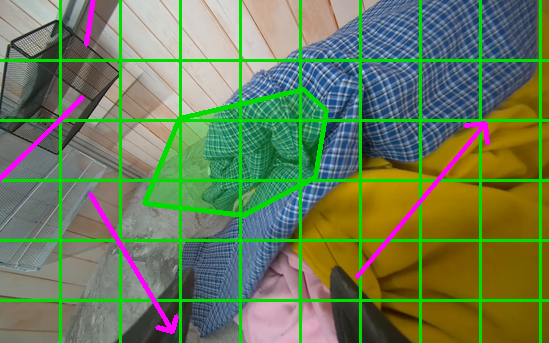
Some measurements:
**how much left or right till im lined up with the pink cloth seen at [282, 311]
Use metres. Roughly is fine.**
right 0.02m

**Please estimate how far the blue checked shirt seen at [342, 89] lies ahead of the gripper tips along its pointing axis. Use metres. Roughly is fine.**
about 0.06m

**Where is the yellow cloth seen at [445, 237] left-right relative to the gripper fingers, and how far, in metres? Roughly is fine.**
right 0.10m

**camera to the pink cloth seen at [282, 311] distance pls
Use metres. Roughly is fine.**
about 0.18m

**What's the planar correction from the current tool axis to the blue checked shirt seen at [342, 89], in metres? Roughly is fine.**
right 0.05m; up 0.08m

